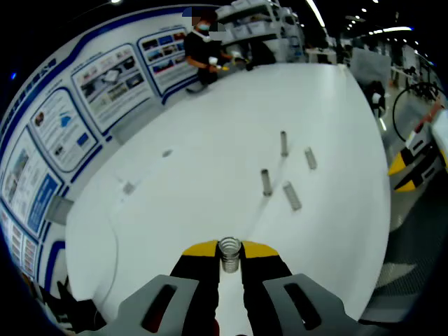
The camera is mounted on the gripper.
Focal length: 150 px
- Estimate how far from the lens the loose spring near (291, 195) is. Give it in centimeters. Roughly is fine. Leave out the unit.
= 22
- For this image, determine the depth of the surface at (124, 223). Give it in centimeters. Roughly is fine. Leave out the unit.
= 30
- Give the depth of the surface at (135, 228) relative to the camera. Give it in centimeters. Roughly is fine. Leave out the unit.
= 28
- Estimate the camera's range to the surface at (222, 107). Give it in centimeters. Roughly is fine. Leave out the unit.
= 61
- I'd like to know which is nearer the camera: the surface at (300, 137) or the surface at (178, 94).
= surface at (300, 137)
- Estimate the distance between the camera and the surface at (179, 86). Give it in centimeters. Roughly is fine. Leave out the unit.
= 204
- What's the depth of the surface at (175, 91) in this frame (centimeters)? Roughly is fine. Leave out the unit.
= 203
